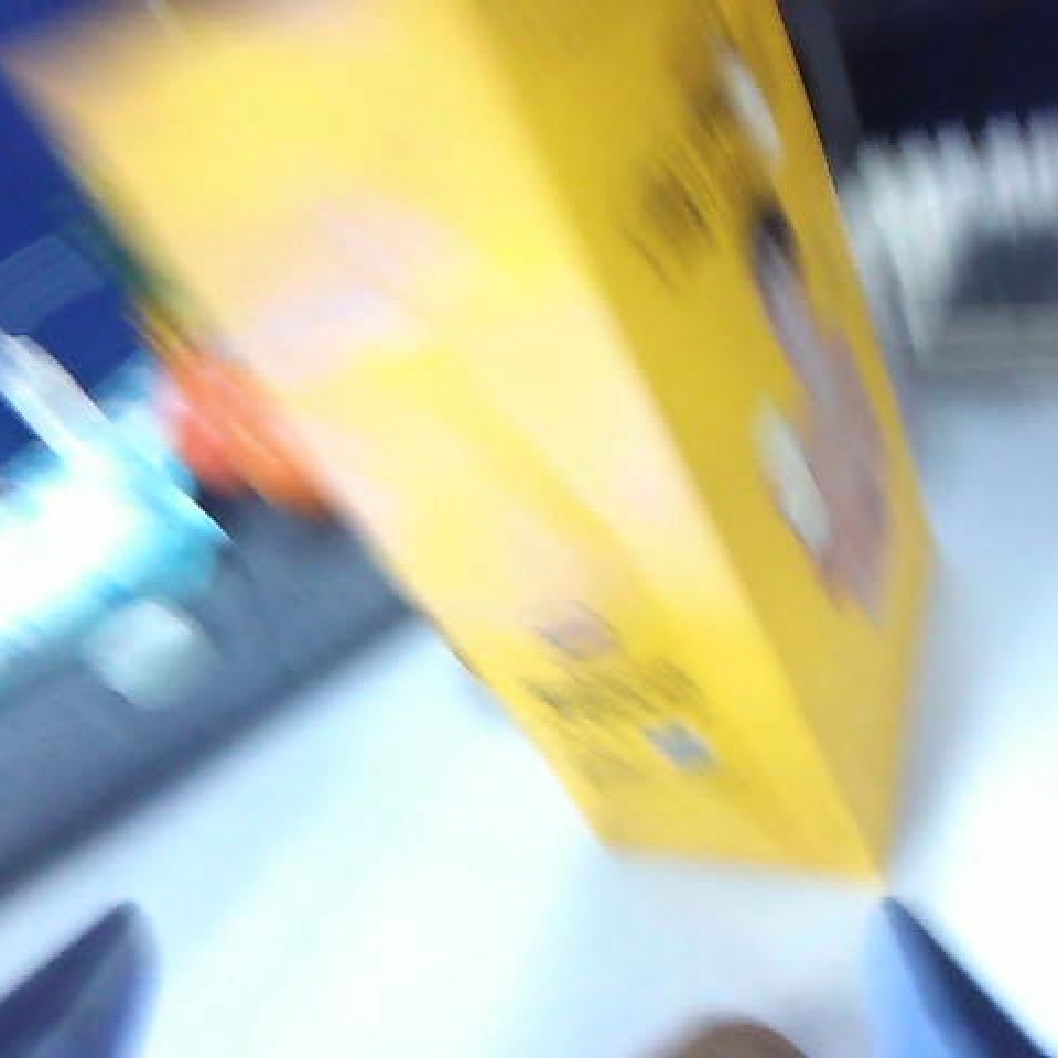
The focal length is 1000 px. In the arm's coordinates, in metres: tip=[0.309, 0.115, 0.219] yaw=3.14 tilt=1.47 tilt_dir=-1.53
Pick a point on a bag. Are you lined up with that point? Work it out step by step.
Bag: at (616, 439)
Where the gripper would land, going straight down: below the image
Error right in the image ≈ -0.001 m
Error up in the image ≈ 0.119 m
Image right, in the arm's axes = (cos(yaw), sin(yaw)) = (cos(3.14), sin(3.14)) = (-1.000, 0.002)
Image up, in the arm's axes = (-sin(yaw), cos(yaw)) = (-0.002, -1.000)
Move = error right × image right + error up × image up = -0.001 × (-1.000, 0.002) + 0.119 × (-0.002, -1.000) = (0.001, -0.119) m
Target = tip + move = (0.309, 0.115) + (0.001, -0.119) = (0.310, -0.004) m
Length of the move = √(0.001² + (-0.119)²) = 0.119 m
Lined up (within 0.02 m)? 0.119 ≥ 0.02, so no
